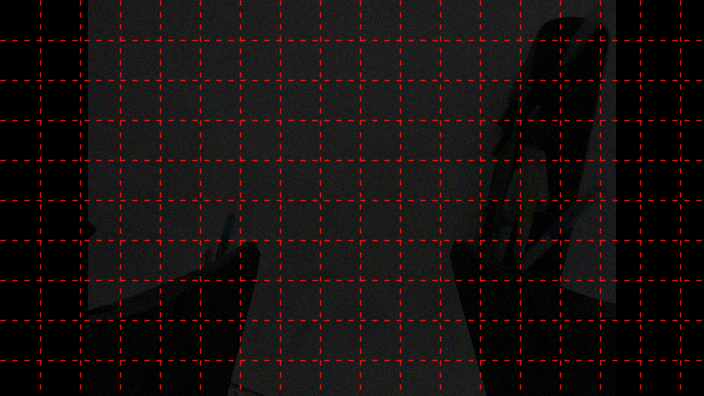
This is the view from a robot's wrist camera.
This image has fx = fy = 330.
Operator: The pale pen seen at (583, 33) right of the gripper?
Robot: Yes.
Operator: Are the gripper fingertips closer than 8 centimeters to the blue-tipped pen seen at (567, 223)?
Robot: No.
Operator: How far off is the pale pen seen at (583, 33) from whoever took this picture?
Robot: 24.5 centimeters.
